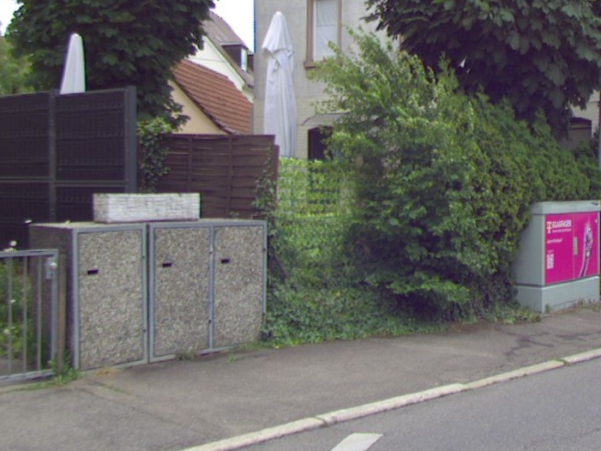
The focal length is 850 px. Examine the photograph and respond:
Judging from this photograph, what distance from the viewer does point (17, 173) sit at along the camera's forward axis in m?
10.8

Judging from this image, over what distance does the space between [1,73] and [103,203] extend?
79.0 feet

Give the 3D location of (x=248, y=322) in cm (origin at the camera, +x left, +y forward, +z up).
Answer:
(51, 883, -95)

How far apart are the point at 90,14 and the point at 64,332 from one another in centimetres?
1229

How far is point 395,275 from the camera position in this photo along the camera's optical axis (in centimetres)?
1030

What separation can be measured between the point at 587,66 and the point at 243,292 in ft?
21.9

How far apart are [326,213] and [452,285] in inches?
68.0

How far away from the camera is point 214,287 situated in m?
8.56

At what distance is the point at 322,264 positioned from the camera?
1017cm

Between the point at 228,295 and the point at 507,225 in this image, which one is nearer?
the point at 228,295

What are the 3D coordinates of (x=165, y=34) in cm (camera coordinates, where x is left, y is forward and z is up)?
(312, 2041, 434)

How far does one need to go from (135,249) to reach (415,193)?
3.79 m

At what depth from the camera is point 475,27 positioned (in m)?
12.1

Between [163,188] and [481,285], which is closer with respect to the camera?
[163,188]

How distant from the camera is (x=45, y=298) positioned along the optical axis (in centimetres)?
804

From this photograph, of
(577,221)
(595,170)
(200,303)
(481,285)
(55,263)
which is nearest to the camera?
(55,263)

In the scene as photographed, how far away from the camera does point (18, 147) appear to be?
35.3ft

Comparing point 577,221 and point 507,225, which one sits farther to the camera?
point 577,221

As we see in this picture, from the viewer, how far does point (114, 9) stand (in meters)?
18.4

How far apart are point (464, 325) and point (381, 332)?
123cm

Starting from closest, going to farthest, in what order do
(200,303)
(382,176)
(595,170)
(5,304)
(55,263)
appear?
1. (55,263)
2. (200,303)
3. (5,304)
4. (382,176)
5. (595,170)

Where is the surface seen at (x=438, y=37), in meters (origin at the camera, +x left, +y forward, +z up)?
(-2.06, 12.38, 2.68)

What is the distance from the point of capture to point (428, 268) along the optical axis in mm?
10423
